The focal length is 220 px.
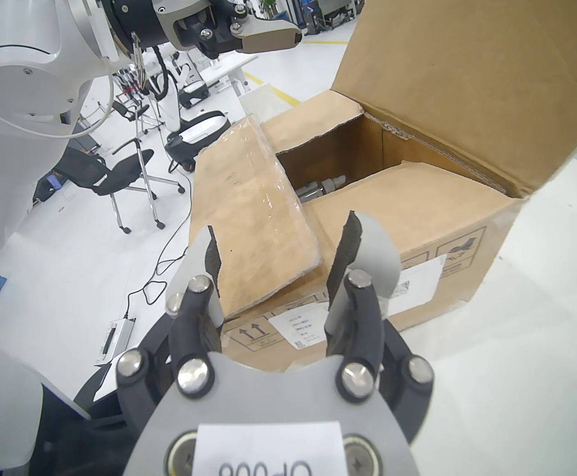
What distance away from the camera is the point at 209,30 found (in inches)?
6.39

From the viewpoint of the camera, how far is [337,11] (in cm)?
390.5

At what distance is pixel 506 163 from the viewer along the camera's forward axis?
0.461ft

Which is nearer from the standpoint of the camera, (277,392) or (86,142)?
(277,392)

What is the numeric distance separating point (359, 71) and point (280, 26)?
0.16 metres

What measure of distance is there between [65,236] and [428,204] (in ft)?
11.56

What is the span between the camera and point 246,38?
6.52 inches

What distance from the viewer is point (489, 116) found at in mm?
149

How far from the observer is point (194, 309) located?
76 mm

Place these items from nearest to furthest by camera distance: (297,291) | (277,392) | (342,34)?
1. (277,392)
2. (297,291)
3. (342,34)

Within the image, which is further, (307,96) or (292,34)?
(307,96)

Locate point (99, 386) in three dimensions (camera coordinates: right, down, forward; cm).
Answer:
(-60.1, 51.6, 70.1)

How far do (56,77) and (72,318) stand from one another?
2077 mm

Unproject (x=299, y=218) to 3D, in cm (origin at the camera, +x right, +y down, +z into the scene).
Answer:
(1.6, -1.1, 16.7)

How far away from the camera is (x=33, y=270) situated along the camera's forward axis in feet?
7.64

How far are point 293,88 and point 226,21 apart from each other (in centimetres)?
293.7

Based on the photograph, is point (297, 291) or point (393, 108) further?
point (393, 108)

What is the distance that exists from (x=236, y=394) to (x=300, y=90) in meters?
2.96

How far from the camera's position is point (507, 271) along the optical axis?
0.22 meters

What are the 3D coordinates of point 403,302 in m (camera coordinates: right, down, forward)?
(0.113, 0.061, 0.188)

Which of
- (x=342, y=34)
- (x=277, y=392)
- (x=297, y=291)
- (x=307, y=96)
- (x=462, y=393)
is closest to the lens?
(x=277, y=392)

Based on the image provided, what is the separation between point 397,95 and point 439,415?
0.32 meters

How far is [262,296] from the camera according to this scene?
146 mm
